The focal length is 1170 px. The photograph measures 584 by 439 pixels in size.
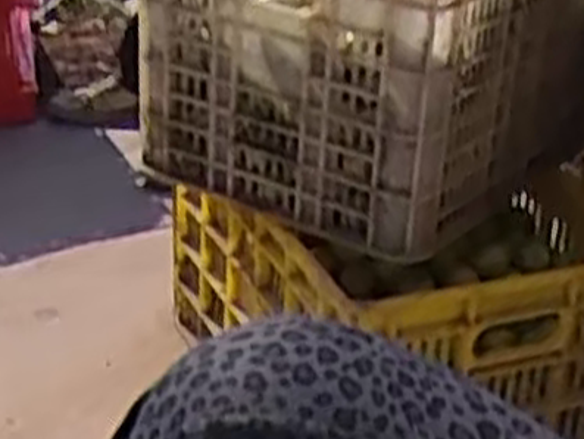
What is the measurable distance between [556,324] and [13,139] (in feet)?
4.236

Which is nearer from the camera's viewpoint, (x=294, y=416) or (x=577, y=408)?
(x=294, y=416)

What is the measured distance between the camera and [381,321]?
3.283ft

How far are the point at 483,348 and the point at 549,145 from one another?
0.274m

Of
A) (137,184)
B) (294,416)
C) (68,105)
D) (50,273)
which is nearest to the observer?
(294,416)

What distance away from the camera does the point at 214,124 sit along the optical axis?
114.5cm

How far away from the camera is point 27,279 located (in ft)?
5.297

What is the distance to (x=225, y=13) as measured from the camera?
1.084 metres

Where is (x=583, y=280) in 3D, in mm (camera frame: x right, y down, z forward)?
(274, 57, 1081)

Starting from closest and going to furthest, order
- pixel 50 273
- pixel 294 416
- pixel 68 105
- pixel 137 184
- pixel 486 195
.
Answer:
1. pixel 294 416
2. pixel 486 195
3. pixel 50 273
4. pixel 137 184
5. pixel 68 105

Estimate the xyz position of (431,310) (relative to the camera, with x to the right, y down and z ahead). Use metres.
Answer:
(0.123, 0.080, 1.026)

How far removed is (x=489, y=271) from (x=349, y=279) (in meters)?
0.152

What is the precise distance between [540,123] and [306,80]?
11.54 inches

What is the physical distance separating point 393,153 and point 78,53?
154.7cm

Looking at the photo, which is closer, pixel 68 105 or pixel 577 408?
pixel 577 408

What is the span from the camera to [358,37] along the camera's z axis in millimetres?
997

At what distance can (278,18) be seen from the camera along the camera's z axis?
3.476 feet

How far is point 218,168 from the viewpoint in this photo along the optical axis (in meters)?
1.158

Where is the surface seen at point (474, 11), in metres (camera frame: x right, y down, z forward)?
(0.156, -0.178, 0.990)

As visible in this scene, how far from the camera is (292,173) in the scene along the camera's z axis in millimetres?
1099

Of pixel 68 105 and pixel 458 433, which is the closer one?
pixel 458 433

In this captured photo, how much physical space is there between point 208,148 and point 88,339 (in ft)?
1.439

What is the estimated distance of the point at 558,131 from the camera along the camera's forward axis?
4.144ft
